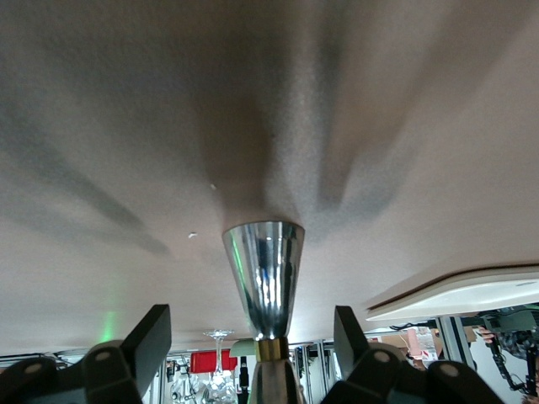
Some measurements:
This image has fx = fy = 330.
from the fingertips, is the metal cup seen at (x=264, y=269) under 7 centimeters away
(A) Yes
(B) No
A
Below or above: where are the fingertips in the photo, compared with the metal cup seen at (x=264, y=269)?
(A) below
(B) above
A
